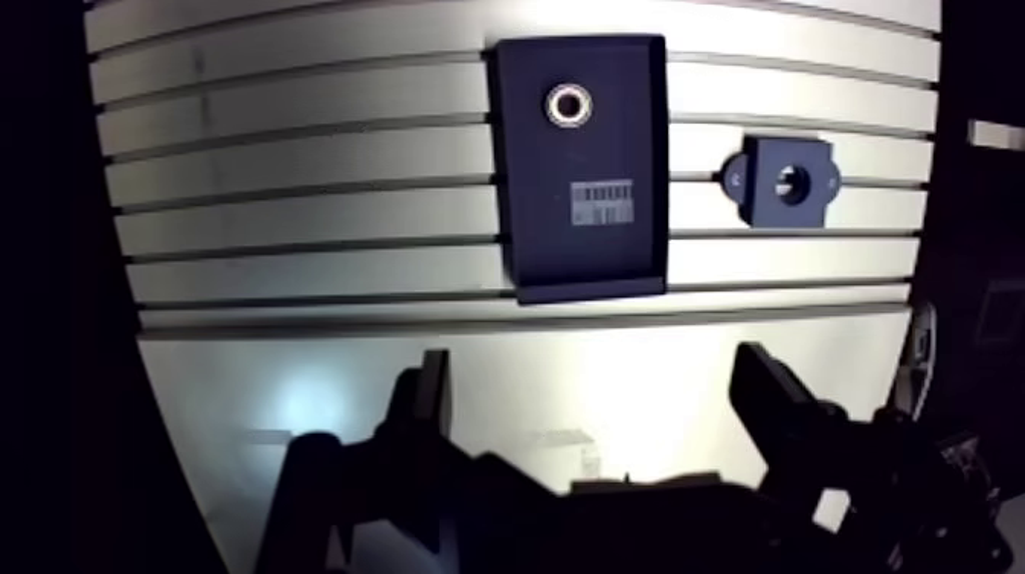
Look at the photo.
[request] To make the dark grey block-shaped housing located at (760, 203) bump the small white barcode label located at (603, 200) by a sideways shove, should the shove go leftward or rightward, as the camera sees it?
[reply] Leftward.
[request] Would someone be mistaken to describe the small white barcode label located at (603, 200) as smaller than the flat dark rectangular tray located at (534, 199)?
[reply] No.
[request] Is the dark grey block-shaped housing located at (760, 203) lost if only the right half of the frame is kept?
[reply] No.
